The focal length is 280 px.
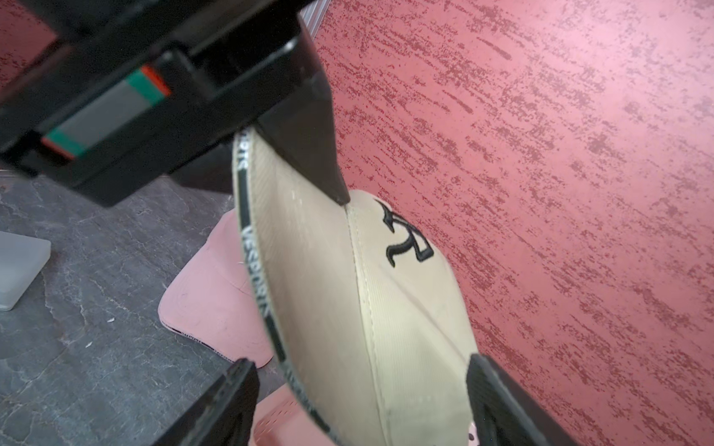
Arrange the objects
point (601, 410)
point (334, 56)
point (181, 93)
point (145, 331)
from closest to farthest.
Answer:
point (181, 93) < point (145, 331) < point (601, 410) < point (334, 56)

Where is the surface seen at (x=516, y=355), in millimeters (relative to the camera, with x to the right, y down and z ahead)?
(266, 205, 477)

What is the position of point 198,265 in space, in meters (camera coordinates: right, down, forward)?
(-0.220, 0.054, 0.395)

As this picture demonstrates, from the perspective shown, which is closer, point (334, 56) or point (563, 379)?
point (563, 379)

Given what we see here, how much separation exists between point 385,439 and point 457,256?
42.9cm

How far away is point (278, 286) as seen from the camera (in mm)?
73

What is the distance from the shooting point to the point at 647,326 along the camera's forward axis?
0.39 meters

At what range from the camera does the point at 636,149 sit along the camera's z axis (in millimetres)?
367

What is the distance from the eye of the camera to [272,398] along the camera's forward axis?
0.26 m

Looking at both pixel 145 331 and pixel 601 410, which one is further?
pixel 601 410

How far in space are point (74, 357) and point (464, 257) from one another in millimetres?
513

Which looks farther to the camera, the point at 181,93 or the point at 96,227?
the point at 96,227

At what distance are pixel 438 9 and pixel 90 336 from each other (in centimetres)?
63.0

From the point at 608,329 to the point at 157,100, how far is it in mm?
560

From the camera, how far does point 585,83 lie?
38.3 centimetres

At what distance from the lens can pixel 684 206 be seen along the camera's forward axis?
1.153 feet

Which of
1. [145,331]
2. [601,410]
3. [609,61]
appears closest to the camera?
[145,331]

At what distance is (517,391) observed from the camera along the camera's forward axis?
7.9 centimetres

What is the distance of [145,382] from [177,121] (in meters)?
0.33

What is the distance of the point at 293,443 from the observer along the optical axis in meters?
0.32

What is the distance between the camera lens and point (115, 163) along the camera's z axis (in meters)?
0.07

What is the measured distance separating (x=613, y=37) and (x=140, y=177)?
0.54m

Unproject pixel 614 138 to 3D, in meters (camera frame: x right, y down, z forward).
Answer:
(0.349, -0.107, 0.375)
